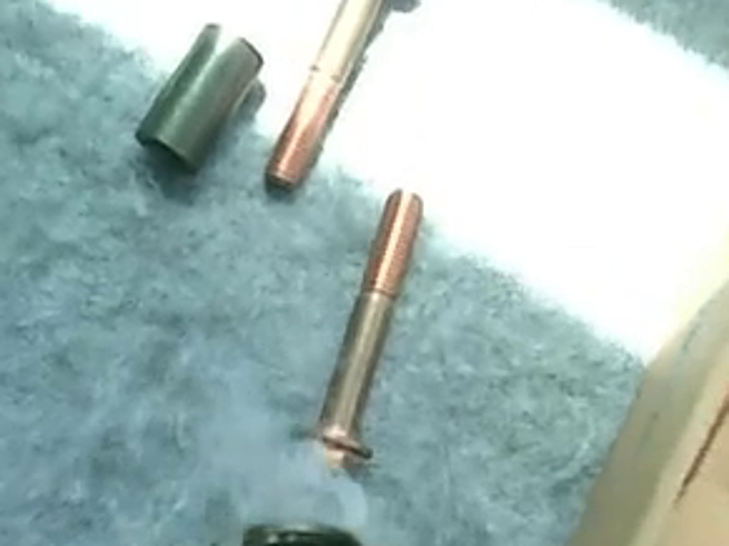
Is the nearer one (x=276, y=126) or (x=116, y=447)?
(x=116, y=447)

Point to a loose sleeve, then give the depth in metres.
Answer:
(201,93), 0.278 metres

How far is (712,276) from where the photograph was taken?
276 mm

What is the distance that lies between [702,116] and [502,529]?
12.0cm

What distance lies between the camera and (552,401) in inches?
11.19

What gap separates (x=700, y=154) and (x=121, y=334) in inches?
6.15

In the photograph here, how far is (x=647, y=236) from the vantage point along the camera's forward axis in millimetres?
295

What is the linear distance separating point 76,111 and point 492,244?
0.11 m

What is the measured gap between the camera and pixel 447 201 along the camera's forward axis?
29.3 cm

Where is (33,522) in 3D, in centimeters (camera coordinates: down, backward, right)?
(6.0, -26.8, -8.0)

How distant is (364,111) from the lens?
0.30 m

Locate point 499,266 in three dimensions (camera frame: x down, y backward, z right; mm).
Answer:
(-2, -290, 35)

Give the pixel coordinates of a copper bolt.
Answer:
(367, 319)

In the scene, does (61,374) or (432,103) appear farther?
(432,103)

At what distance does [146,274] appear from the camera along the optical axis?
283 millimetres

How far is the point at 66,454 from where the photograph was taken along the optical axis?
0.27 meters

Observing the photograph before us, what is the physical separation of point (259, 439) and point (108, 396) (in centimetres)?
3.8

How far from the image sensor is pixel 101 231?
0.933 feet
